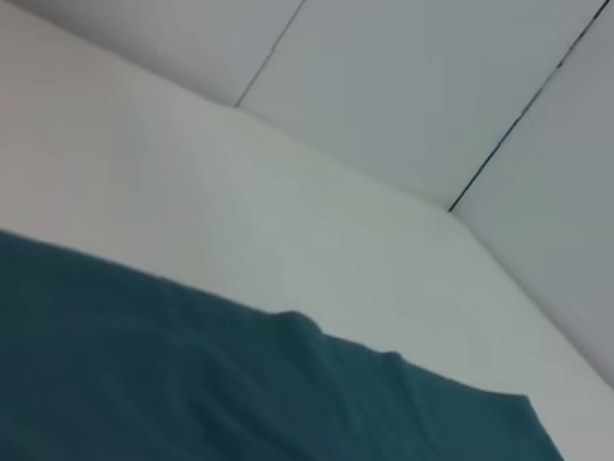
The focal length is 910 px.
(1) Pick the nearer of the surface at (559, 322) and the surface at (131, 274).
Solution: The surface at (131, 274)
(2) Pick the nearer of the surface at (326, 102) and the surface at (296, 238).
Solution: The surface at (296, 238)
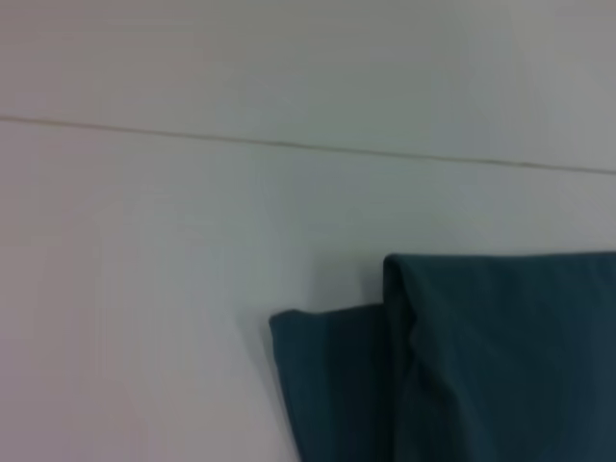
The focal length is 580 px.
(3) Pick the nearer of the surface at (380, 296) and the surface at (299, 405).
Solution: The surface at (299, 405)
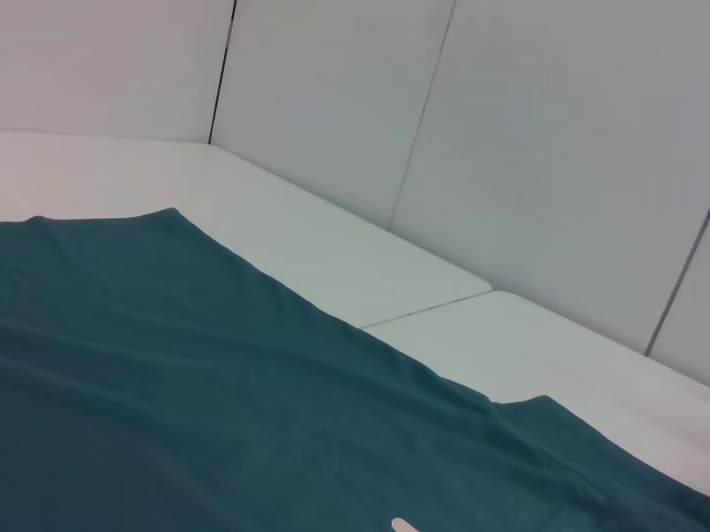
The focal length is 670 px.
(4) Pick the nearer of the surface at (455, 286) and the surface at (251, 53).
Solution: The surface at (455, 286)
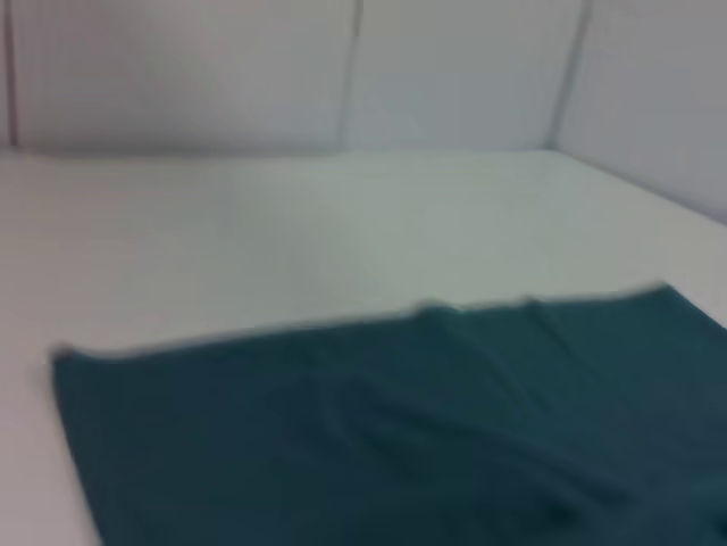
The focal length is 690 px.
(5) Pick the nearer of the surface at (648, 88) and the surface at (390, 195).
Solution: The surface at (390, 195)
